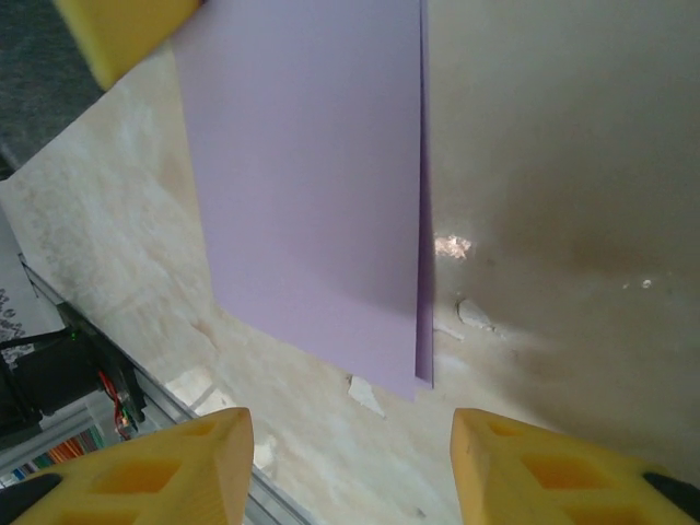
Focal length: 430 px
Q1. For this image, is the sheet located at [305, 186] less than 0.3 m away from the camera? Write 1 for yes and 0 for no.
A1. 1

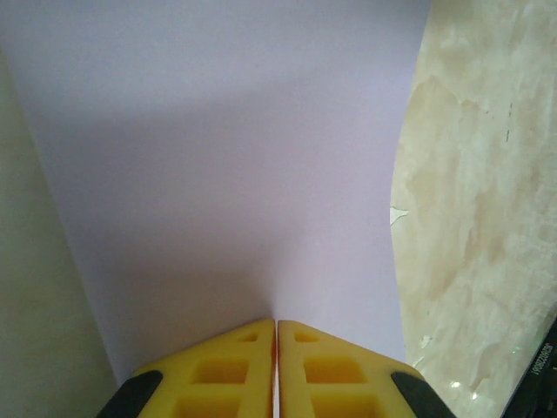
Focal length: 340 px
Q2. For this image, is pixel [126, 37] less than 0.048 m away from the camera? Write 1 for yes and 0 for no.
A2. 0

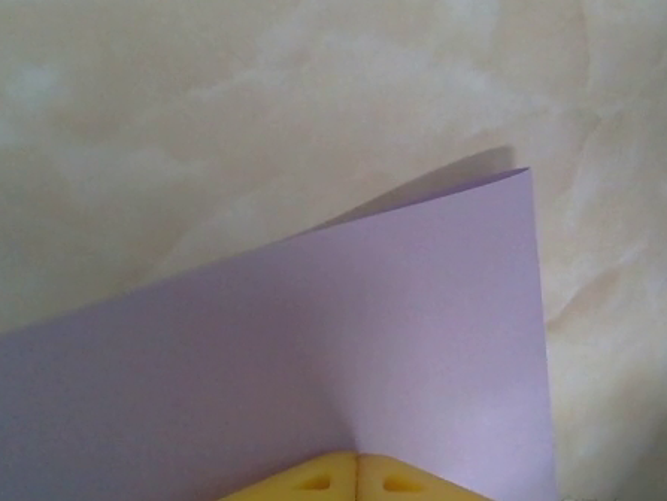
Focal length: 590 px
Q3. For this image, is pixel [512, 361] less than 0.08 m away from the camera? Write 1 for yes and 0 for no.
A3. 0

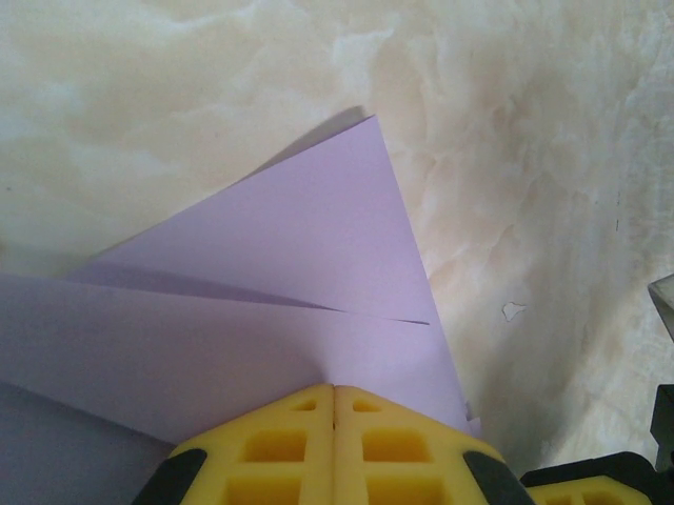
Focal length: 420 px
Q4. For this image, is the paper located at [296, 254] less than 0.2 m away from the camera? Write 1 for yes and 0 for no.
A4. 1

